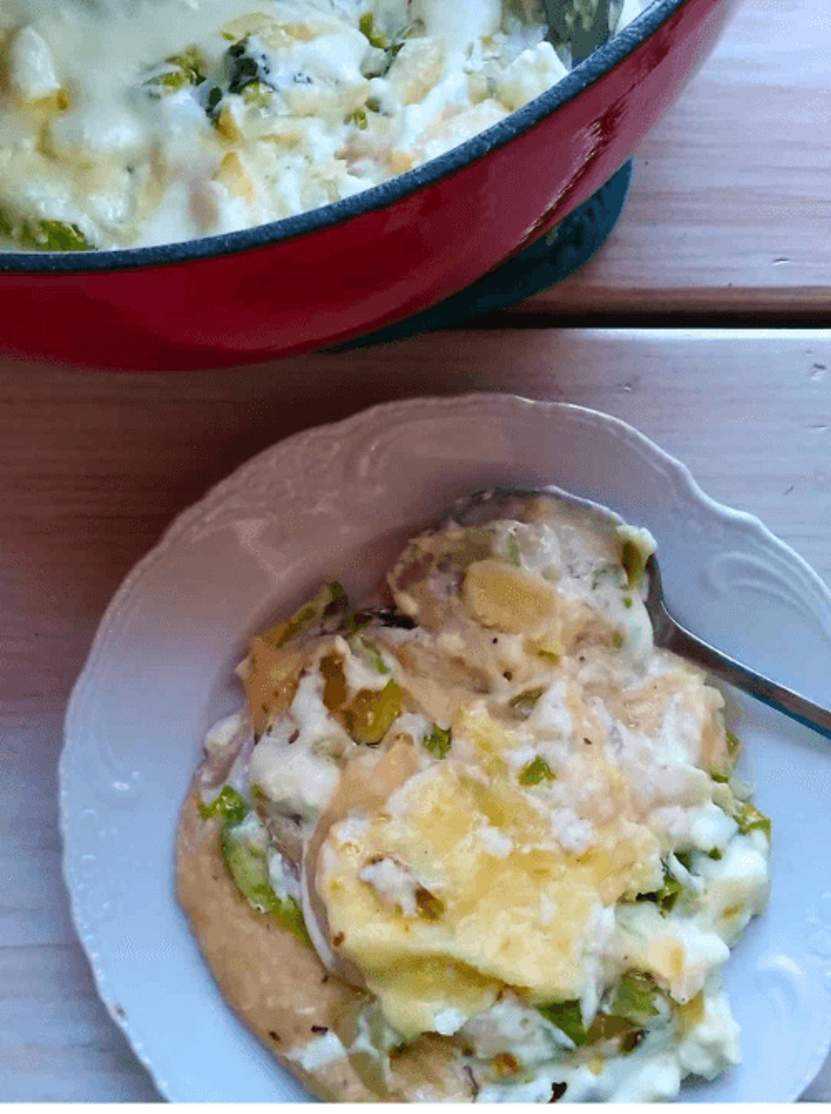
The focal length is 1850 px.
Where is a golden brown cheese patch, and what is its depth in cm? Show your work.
Location: (471, 897)
Opposite edges: (328, 910), (650, 877)
Size in the image = sqrt((650 - 328)^2 + (910 - 877)^2) = 324 px
Physical size: about 8.8 cm
Distance = focal length * physical size / size in the image = 1850 * 8.8 / 324 = 50.2 cm
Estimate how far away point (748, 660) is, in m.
0.54
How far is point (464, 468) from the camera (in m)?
0.54
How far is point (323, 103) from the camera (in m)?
0.48
